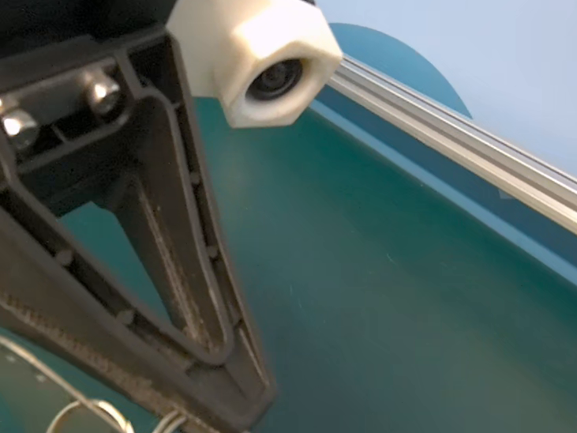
(1) the depth at the spot at pixel column 471, row 25? Round it.
Solution: 62 cm.
(2) Is it more than 100 cm from the camera to the spot at pixel column 436, row 125?
Solution: No.
(3) Camera-to-spot at pixel column 462, row 9 range? Round it.
Solution: 62 cm.
